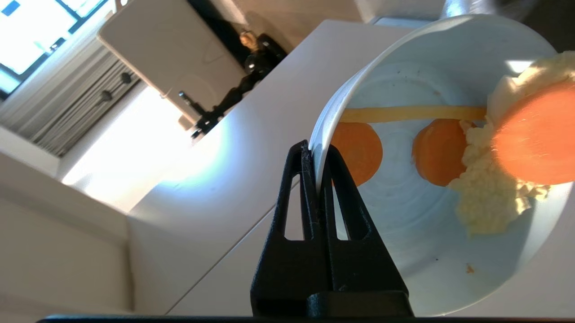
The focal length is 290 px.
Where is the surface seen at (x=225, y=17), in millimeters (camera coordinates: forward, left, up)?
(1626, 339, 843)

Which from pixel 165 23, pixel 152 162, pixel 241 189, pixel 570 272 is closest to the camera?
pixel 570 272

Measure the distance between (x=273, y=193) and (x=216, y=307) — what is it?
18.9 cm

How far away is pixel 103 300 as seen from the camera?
19.39 inches

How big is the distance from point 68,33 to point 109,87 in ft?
2.274

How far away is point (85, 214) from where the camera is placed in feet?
2.025

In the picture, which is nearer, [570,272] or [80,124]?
[570,272]

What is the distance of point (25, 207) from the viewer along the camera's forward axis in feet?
1.713

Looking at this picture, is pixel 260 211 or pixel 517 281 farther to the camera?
pixel 260 211

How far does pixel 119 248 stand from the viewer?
2.102 feet

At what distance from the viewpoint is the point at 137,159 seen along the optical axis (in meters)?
2.361

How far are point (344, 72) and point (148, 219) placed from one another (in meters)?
0.540

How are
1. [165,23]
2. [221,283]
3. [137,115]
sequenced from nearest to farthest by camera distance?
[221,283] < [165,23] < [137,115]

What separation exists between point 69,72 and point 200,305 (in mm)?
4115

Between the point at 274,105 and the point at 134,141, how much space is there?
2385mm

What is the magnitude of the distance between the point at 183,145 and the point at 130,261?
5.077 ft

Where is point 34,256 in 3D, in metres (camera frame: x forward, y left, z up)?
(0.463, 0.401, -0.142)

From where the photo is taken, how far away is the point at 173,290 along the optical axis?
483 millimetres

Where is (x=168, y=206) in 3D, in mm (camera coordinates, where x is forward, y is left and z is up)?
(645, 261, -87)

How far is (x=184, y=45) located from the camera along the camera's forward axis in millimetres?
1855

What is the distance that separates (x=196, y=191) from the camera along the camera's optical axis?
617mm

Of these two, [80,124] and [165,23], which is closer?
[165,23]

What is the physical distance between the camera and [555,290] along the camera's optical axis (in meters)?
0.246
